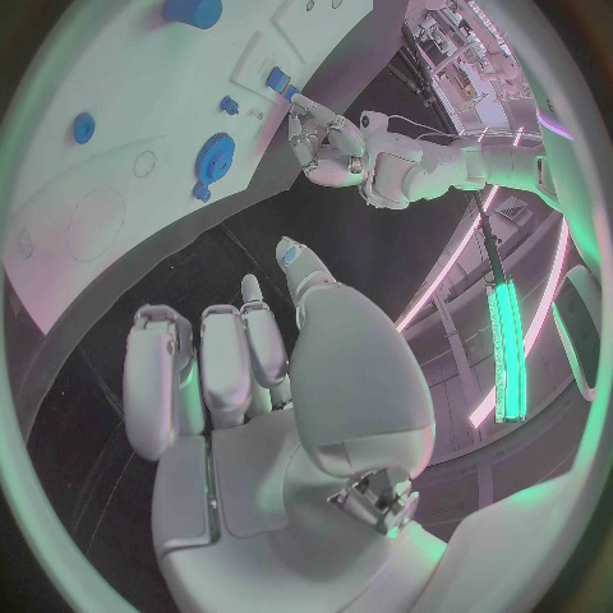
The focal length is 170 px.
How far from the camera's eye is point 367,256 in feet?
3.209

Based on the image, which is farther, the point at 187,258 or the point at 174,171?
the point at 187,258

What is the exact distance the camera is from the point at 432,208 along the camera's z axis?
0.779 m

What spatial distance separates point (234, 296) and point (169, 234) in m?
0.729

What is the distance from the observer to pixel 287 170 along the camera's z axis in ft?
1.810

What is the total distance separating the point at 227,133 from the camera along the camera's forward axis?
0.573 feet

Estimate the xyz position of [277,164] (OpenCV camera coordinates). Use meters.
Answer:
(-0.063, -0.321, 0.425)

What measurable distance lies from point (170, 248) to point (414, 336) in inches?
137.26

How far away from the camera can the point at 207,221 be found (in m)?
0.311

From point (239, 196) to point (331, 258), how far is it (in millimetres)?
724

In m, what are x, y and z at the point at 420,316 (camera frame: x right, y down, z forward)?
(2.121, 0.153, 2.599)

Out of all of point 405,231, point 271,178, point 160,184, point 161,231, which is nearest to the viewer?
point 160,184

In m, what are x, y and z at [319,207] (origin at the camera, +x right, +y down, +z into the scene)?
(0.106, -0.419, 0.864)

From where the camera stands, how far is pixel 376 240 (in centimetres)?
92.6

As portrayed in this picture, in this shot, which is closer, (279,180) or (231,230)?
(279,180)

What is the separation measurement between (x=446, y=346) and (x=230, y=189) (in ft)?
10.502

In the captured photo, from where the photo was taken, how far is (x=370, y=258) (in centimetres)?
98.4

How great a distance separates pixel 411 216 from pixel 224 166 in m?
1.014

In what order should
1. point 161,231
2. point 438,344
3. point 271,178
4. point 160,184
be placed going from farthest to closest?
point 438,344, point 271,178, point 161,231, point 160,184

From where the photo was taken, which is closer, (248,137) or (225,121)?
(225,121)

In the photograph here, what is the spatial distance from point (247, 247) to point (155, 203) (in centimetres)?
90.0

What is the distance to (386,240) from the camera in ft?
3.005

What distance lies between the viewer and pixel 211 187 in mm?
235
